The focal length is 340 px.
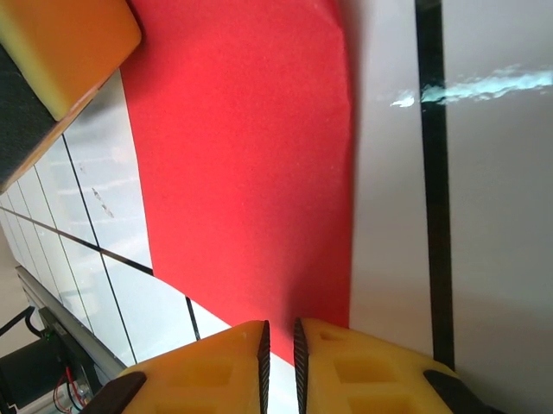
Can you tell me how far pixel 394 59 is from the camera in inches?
2.19

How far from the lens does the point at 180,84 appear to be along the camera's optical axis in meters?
0.099

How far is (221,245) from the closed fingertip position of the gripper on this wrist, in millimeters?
35

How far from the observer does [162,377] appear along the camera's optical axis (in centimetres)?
6.2

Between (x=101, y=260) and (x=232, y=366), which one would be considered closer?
(x=232, y=366)

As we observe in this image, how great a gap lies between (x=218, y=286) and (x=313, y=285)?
4.6 cm

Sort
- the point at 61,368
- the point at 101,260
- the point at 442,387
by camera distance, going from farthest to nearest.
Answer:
the point at 61,368
the point at 101,260
the point at 442,387

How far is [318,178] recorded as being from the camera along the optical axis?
7.4cm

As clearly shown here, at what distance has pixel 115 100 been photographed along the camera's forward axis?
0.433 ft

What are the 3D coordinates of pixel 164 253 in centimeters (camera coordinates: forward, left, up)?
(14.2, 4.7, -1.8)

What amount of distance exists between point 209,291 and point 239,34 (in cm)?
8.6

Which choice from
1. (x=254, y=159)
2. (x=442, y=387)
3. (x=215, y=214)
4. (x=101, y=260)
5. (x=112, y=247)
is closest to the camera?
(x=442, y=387)

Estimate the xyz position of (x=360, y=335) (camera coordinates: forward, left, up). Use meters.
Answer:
(0.077, -0.019, -0.028)

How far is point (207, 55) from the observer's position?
0.087 metres

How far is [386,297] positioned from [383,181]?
0.082 ft

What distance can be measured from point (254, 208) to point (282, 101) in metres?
0.030

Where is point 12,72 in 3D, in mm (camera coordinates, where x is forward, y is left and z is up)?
(78, 61, 32)

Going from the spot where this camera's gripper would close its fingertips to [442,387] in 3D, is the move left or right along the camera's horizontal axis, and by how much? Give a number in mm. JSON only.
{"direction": "right", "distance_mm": 26}

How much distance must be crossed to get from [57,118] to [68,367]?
1.381 ft

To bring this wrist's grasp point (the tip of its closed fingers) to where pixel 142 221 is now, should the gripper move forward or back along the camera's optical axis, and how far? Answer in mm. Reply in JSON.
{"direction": "forward", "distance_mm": 56}

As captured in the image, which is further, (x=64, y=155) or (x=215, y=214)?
(x=64, y=155)

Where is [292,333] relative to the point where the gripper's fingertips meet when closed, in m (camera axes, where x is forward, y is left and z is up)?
(0.004, -0.003, -0.001)

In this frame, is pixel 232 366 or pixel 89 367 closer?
pixel 232 366

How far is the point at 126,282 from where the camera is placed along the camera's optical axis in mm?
191

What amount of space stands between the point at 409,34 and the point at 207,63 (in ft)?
0.174

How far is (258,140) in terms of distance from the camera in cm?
8.4

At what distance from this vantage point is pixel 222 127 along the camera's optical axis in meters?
0.092
